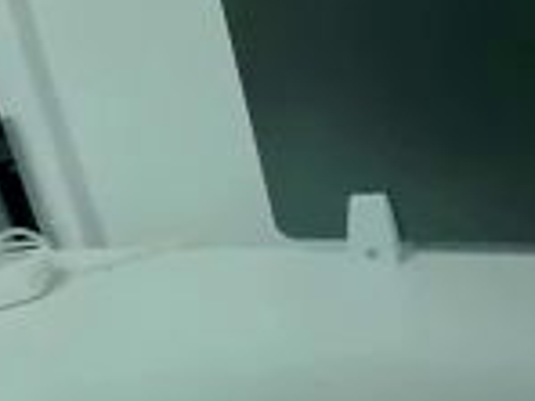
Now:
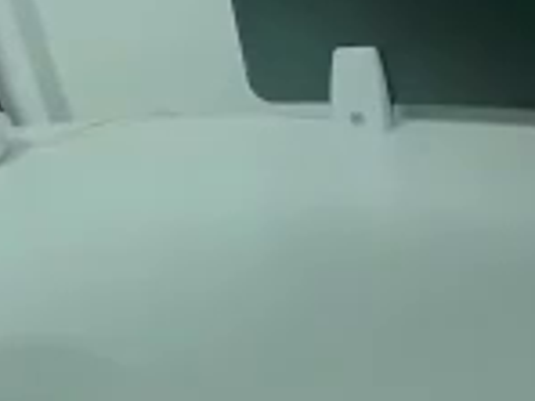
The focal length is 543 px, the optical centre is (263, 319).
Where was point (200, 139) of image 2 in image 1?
[234, 270]
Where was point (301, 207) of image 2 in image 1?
[332, 343]
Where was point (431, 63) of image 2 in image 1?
[436, 204]
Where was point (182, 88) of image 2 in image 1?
[210, 214]
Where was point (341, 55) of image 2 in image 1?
[356, 201]
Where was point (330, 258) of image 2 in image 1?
[361, 392]
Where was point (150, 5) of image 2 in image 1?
[179, 140]
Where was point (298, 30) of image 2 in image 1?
[318, 176]
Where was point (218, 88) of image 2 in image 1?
[244, 214]
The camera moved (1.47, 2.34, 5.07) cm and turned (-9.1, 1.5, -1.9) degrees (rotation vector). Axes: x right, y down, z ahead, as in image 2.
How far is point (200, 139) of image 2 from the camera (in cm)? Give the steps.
In image 1: (234, 270)
Lens distortion: too large to triangulate
Depth ~ 42.3 cm
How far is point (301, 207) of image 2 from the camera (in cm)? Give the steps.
In image 1: (332, 343)
Lens distortion: small
Corrected for the turn = (332, 343) rotated by (9.1, -1.5, 1.9) degrees = (318, 259)
Shift in y = 259 - 207 = 52 px
Pixels from centre = 259 - 319 = -60 px
Depth = (focal length * move down - pixels from centre * move ahead) / shift = (543 * 2.34 - (-60) * 5.07) / 52 = (1270.62 - (-304.2)) / 52 = 1574.82 / 52 = 30.3 cm
